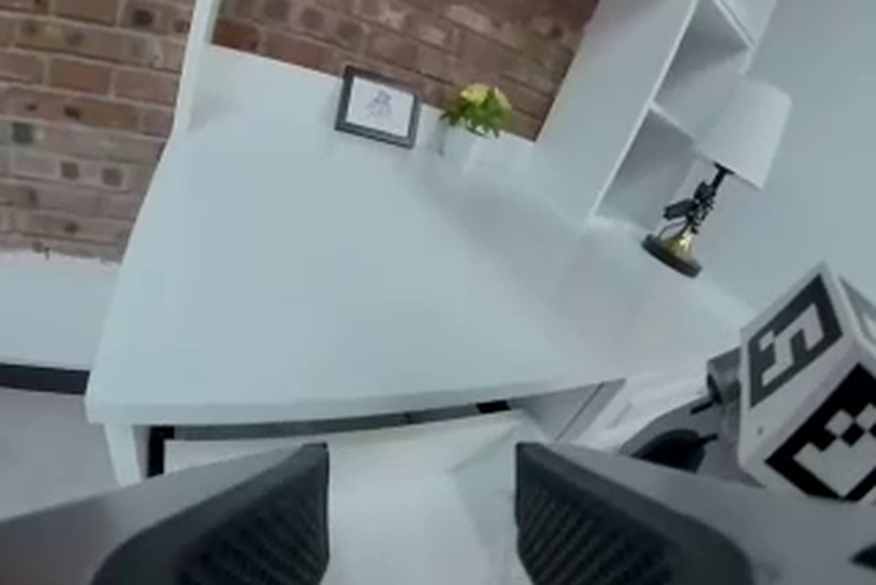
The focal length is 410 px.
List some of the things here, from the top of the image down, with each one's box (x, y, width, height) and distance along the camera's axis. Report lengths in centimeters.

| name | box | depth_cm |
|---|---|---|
| small picture frame | [335, 68, 87, 79] | 70.1 |
| table lamp | [642, 79, 150, 199] | 61.3 |
| potted yellow flower plant | [441, 84, 70, 85] | 73.3 |
| white side desk | [87, 114, 661, 368] | 27.1 |

